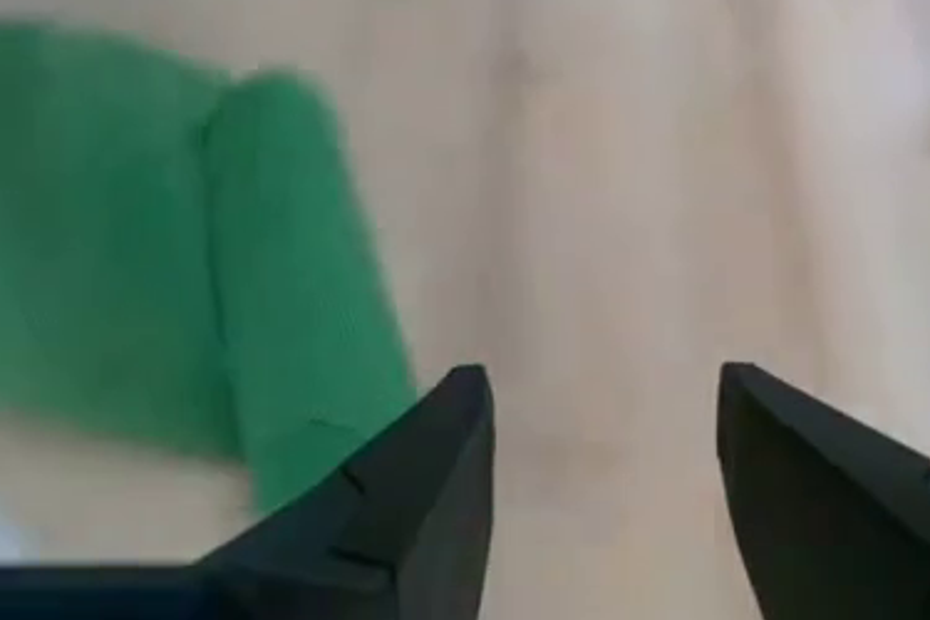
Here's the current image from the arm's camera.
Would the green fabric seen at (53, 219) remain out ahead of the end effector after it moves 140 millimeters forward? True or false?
false

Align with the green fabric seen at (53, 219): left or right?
My answer: left.

